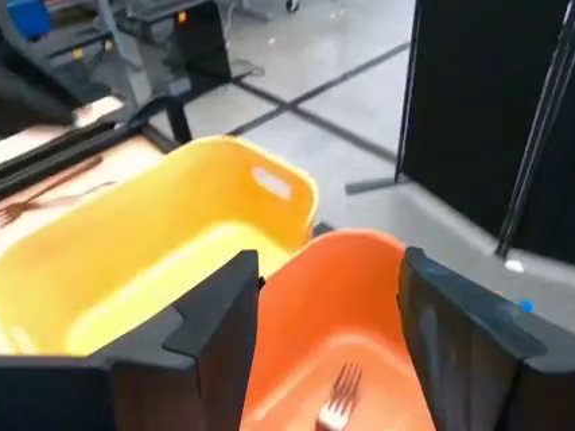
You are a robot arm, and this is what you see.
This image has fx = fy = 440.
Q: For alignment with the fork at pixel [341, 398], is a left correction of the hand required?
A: nope
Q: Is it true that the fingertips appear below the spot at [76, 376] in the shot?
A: Nope.
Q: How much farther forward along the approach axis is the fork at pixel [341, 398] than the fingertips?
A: The fork at pixel [341, 398]: 188 millimeters.
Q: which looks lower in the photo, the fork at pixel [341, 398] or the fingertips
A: The fork at pixel [341, 398] is lower in the photo.
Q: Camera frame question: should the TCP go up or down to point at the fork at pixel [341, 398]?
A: Down, in the camera frame.
